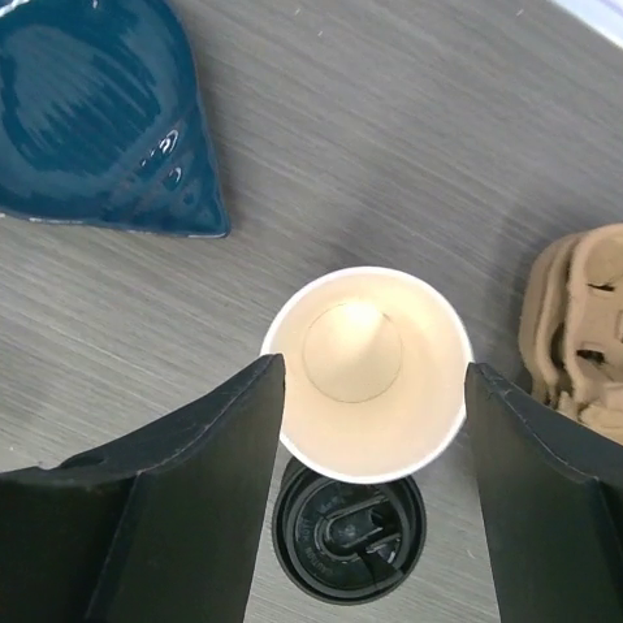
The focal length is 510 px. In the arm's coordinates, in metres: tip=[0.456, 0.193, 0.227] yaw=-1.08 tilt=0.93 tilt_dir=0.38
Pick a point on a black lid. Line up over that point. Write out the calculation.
Black lid: pixel (349, 540)
Spot straight below the gripper: (333, 352)
Offset right in the picture ≈ 0.007 m
Offset up in the picture ≈ -0.102 m
Picture right, in the arm's axes = (cos(yaw), sin(yaw)) = (cos(-1.08), sin(-1.08)) = (0.471, -0.882)
Picture up, in the arm's axes = (-sin(yaw), cos(yaw)) = (0.882, 0.471)
Move = offset right × picture right + offset up × picture up = 0.007 × (0.471, -0.882) + (-0.102) × (0.882, 0.471) = (-0.087, -0.054) m
Goal = tip + move = (0.456, 0.193) + (-0.087, -0.054) = (0.369, 0.139) m
Distance to move = √((-0.087)² + (-0.054)²) = 0.102 m
Lined up before moving (within 0.02 m)? 0.102 ≥ 0.02, so no
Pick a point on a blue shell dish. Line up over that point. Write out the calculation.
Blue shell dish: pixel (86, 124)
Spot straight below the gripper: (333, 352)
Offset right in the picture ≈ -0.156 m
Offset up in the picture ≈ 0.141 m
Picture right, in the arm's axes = (cos(yaw), sin(yaw)) = (cos(-1.08), sin(-1.08)) = (0.471, -0.882)
Picture up, in the arm's axes = (-sin(yaw), cos(yaw)) = (0.882, 0.471)
Move = offset right × picture right + offset up × picture up = -0.156 × (0.471, -0.882) + 0.141 × (0.882, 0.471) = (0.051, 0.204) m
Goal = tip + move = (0.456, 0.193) + (0.051, 0.204) = (0.507, 0.397) m
Distance to move = √(0.051² + 0.204²) = 0.210 m
Lined up before moving (within 0.02 m)? 0.210 ≥ 0.02, so no
